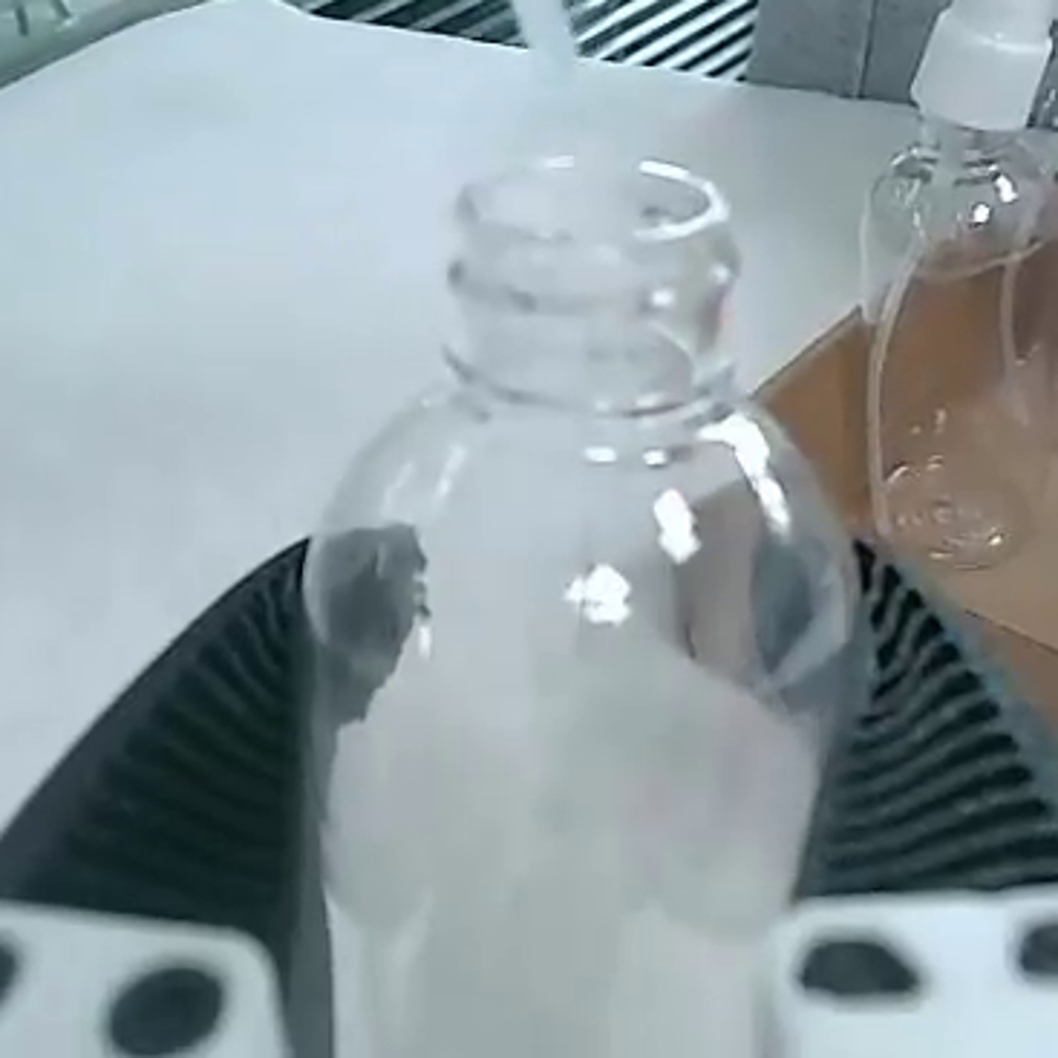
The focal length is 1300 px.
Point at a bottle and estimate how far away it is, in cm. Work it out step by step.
Pixel: (583, 583)
Edge pixels: (307, 608), (854, 608)
Apparent size = 854 - 307 = 547 px
Actual size ≈ 4.7 cm
Distance from the camera = focal length × actual size / apparent size = 1300 × 4.7 / 547 = 11.2 cm
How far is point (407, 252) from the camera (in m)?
0.462
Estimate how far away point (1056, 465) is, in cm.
32.7
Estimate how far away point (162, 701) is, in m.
0.099
